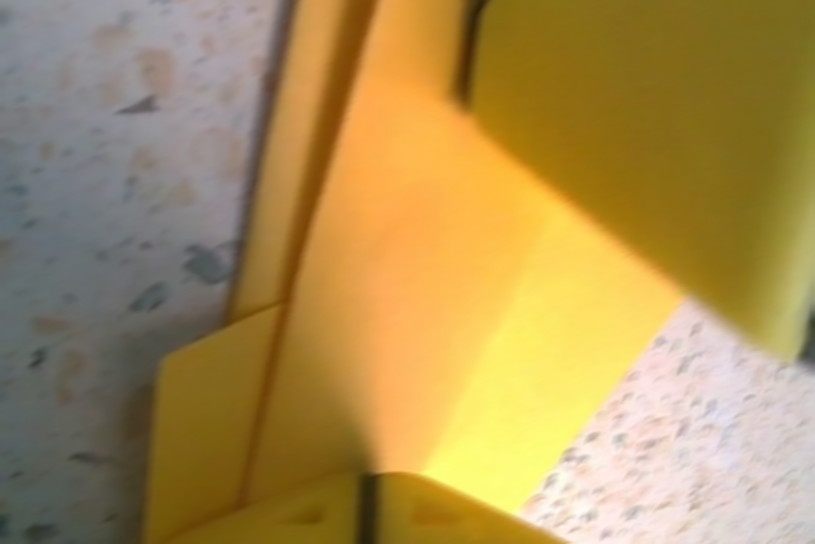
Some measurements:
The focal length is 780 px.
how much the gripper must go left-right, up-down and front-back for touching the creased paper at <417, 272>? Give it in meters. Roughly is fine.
Right 0.01 m / up 0.03 m / forward 0.01 m.
